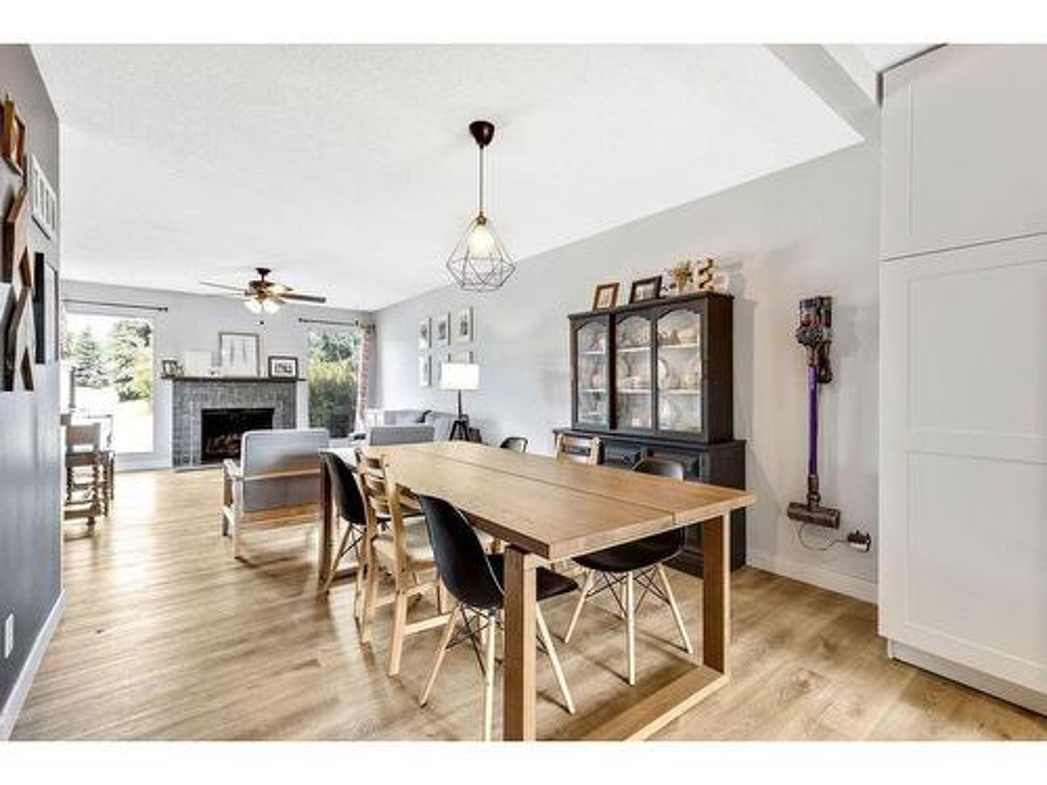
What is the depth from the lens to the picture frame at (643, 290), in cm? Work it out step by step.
Opposite edges: (630, 293), (662, 286)
Physical size across the view ≈ 24.3 cm
Size in the image = √((662 − 630)² + (293 − 286)²) = 33 px
Focal length ≈ 500 px
Distance from the camera = focal length × physical size / size in the image = 500 × 24.3 / 33 = 368.2 cm
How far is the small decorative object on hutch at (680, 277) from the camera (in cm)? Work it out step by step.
Opposite edges: (680, 261), (680, 294)
Physical size across the view ≈ 22.7 cm
Size in the image = 294 − 261 = 33 px
Distance from the camera = focal length × physical size / size in the image = 500 × 22.7 / 33 = 343.9 cm
